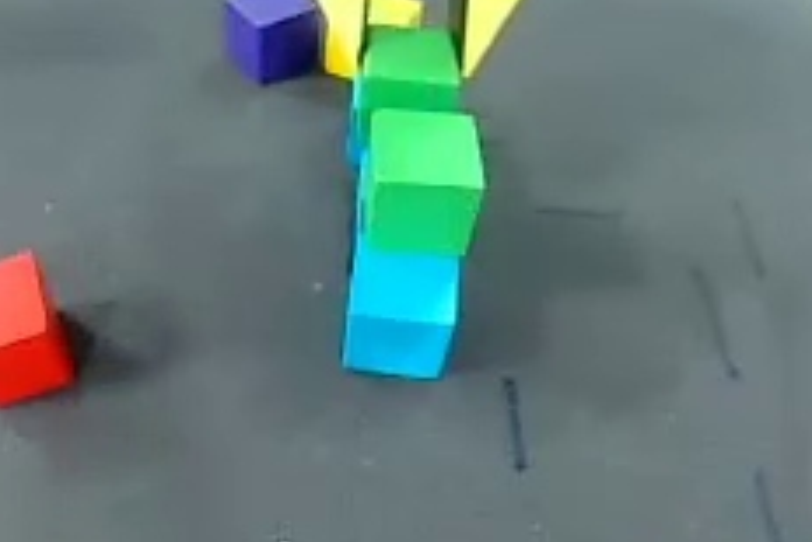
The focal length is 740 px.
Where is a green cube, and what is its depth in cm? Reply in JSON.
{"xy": [418, 180], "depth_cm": 19.0}
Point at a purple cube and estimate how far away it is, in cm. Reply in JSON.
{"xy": [271, 19], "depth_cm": 27.4}
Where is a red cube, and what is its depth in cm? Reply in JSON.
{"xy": [5, 333], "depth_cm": 18.5}
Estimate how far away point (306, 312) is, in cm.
23.5
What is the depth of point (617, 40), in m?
0.345
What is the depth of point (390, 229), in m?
0.203
